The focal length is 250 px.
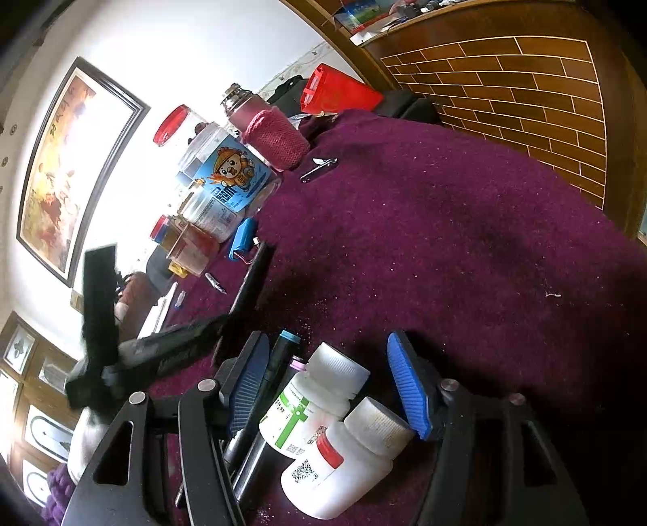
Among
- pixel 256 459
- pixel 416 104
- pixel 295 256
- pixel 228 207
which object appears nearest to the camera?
pixel 256 459

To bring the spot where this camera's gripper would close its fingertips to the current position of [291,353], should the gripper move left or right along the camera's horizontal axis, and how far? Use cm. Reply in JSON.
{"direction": "left", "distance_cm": 2.3}

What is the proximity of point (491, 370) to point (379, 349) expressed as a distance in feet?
0.196

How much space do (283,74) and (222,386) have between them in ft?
5.748

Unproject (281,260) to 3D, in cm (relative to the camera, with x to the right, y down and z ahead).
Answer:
(-4.4, -1.4, 24.7)

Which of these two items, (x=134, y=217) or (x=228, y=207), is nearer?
(x=228, y=207)

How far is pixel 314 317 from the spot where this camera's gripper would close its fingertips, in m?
0.044

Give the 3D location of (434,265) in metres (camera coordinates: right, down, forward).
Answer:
(0.059, -0.005, 0.126)

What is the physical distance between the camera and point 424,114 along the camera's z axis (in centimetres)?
80.2

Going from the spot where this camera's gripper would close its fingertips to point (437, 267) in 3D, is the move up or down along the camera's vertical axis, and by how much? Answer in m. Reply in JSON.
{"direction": "up", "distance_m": 0.040}

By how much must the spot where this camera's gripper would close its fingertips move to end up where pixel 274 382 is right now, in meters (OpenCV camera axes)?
(-0.033, 0.033, 0.018)

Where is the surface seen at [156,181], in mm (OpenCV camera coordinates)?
(-1192, -655, 1378)

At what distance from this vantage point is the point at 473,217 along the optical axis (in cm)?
11.6

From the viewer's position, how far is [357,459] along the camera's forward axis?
7.1 centimetres

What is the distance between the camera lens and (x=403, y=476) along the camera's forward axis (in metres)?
0.077

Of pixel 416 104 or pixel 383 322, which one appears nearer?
pixel 383 322

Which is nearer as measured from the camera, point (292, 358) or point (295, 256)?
point (292, 358)

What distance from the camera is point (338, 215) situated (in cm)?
21.9

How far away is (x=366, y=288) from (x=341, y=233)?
0.065 metres

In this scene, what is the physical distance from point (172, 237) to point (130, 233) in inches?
66.84

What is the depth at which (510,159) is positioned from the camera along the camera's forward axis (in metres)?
0.111

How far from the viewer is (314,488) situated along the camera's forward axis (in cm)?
6.9

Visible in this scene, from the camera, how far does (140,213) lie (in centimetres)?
145.4

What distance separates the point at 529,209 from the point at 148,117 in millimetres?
1923

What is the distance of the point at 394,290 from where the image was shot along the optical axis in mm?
138

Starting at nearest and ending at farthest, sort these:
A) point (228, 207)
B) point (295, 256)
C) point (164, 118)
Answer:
point (295, 256), point (228, 207), point (164, 118)

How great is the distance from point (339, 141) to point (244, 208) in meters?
0.186
